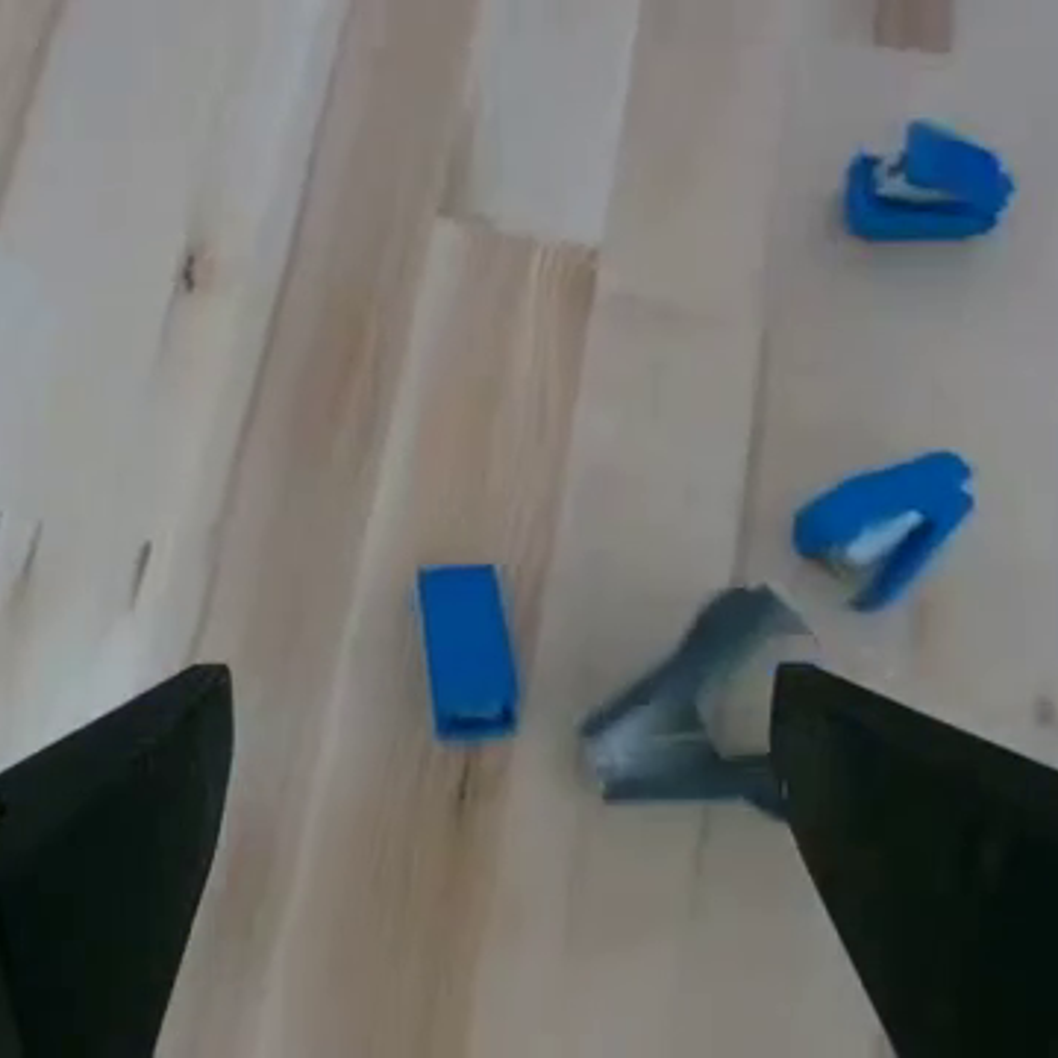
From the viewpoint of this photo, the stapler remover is 20.4 centimeters away.
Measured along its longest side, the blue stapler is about 3.8 centimeters.
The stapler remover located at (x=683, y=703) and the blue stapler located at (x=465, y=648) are 4.9 centimeters apart.
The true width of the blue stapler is 1.9 centimeters.
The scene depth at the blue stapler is 19.9 centimeters.
